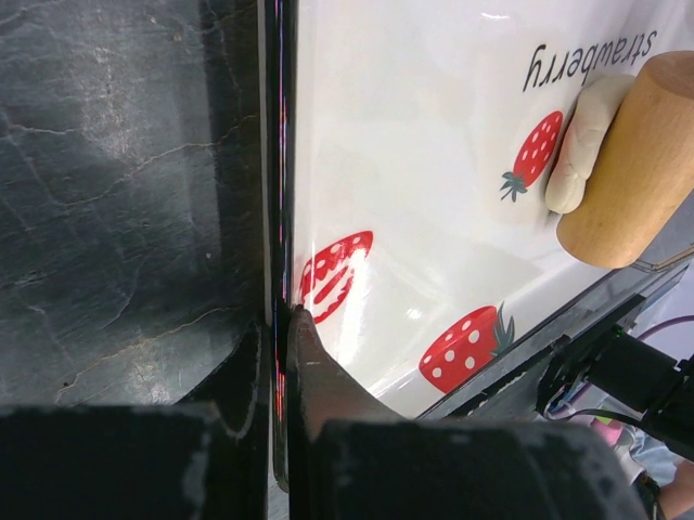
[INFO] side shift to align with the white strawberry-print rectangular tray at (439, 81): 5.0 centimeters right
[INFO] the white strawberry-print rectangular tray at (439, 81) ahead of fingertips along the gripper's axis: 5.4 centimeters
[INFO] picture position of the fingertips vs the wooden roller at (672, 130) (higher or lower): lower
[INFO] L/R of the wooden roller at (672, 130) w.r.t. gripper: right
